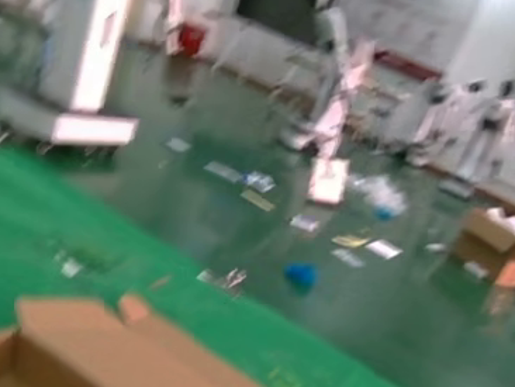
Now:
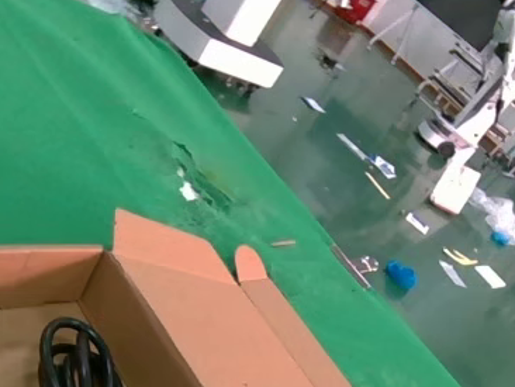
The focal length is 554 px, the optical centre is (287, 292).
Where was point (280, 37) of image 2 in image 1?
[126, 92]
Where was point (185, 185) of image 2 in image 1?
[64, 265]
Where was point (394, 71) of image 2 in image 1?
[243, 90]
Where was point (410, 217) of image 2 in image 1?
[295, 220]
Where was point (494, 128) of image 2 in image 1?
[350, 115]
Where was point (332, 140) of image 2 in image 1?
[204, 172]
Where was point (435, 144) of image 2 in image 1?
[299, 146]
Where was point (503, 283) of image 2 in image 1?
[397, 251]
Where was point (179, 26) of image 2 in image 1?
[22, 112]
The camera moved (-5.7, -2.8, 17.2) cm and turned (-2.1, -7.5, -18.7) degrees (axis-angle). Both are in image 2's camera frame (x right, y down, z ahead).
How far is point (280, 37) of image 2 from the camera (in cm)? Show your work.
In image 1: (126, 92)
Lens distortion: small
Without the rotation = (126, 92) rotated by (2.1, 7.5, 18.7) degrees = (274, 44)
Parallax in y = 44 - 37 = 7 px, too small to triangulate
Depth by eye: about 481.1 cm
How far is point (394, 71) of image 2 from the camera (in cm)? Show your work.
In image 1: (243, 90)
Lens distortion: small
Without the rotation = (243, 90) rotated by (2.1, 7.5, 18.7) degrees = (386, 74)
Parallax in x = 386 - 394 = -8 px, too small to triangulate
Depth by eye: about 676.5 cm
